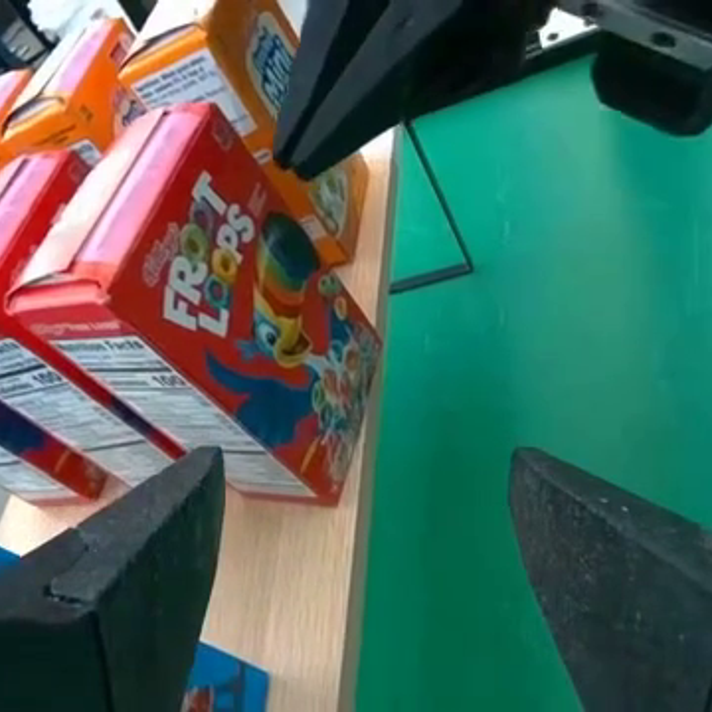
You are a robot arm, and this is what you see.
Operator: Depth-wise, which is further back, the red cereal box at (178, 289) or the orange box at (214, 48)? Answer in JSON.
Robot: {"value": "orange box"}
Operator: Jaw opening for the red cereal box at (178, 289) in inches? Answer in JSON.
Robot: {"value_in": 3.1}
